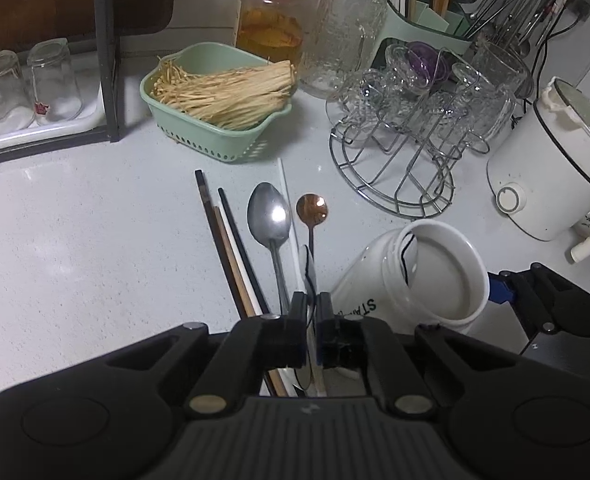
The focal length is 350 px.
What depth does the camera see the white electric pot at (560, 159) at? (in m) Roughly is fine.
0.32
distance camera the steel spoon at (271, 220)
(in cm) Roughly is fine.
30
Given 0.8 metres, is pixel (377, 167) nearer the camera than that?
Yes.
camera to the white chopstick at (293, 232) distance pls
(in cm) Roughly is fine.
32
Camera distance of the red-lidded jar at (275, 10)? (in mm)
324
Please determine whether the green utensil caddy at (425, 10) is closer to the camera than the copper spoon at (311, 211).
No.
